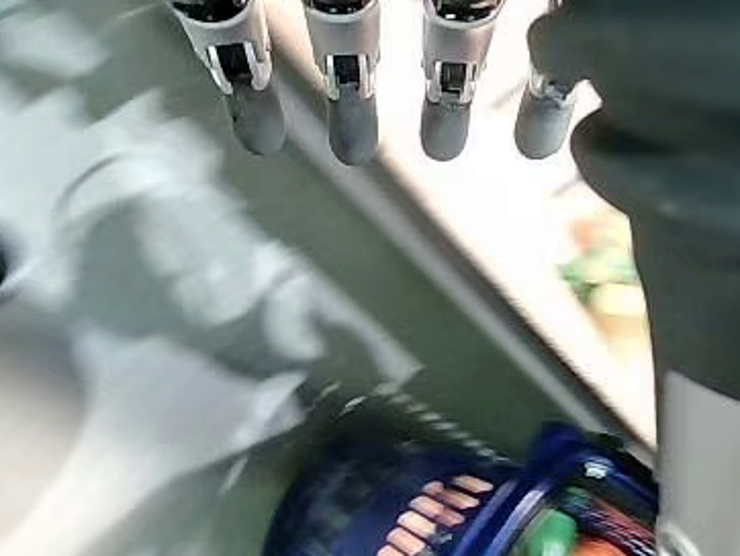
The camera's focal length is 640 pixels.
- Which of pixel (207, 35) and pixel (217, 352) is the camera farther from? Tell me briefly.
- I'd go with pixel (217, 352).
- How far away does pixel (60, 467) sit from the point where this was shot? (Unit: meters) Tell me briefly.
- Maybe 0.586 meters.
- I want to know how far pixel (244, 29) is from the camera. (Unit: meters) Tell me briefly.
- Roughly 0.129 meters from the viewpoint.
